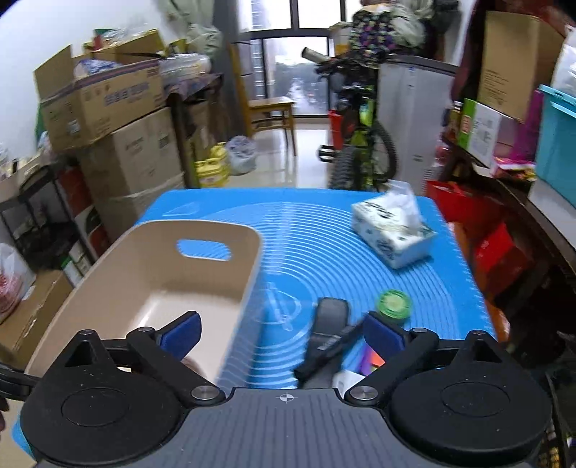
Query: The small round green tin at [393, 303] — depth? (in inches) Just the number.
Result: 13.1
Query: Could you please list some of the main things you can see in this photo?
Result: I can see a beige bin, a blue table surface with small items on it, cardboard boxes, a wooden chair and a bicycle.
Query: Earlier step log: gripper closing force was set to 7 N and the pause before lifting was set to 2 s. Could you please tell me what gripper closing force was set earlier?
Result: The gripper closing force was set to 7 N.
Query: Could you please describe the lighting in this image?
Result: The scene is lit by daylight coming through the glazed opening at the back, which leaves some of the sides of the room darker.
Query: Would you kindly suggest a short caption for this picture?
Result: A gripper reaches over a blue tabletop beside a beige bin in a cluttered room.
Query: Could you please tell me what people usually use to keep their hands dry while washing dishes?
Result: Rubber gloves.
